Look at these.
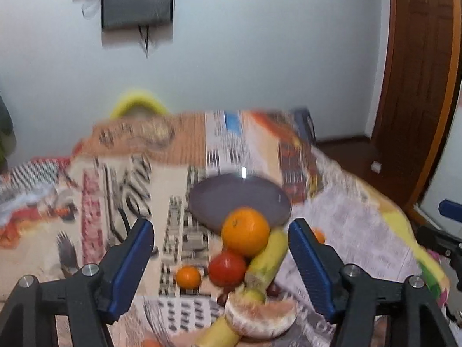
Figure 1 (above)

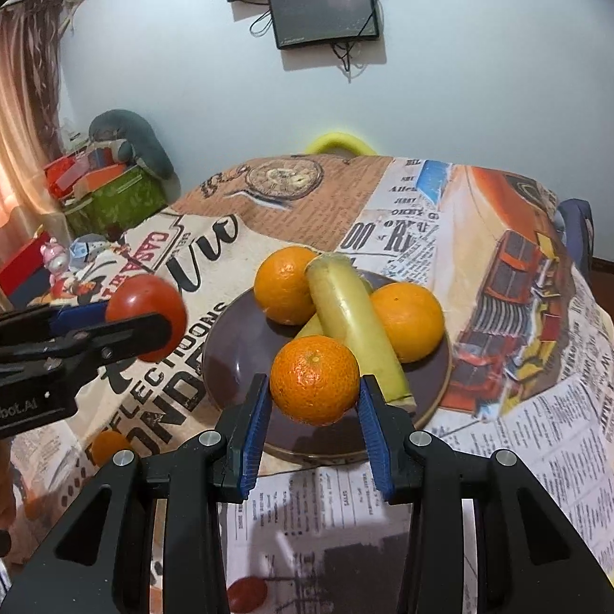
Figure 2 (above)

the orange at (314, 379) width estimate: 0.035 m
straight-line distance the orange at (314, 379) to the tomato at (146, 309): 0.089 m
